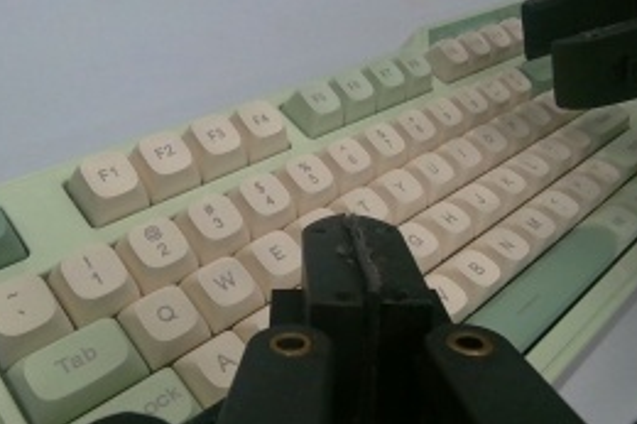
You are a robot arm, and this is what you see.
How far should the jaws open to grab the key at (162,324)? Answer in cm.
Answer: 1.7 cm
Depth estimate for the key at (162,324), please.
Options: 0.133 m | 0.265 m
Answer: 0.133 m
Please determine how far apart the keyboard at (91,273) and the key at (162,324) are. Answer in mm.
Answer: 22 mm
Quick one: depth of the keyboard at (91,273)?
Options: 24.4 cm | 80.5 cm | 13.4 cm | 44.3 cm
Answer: 13.4 cm
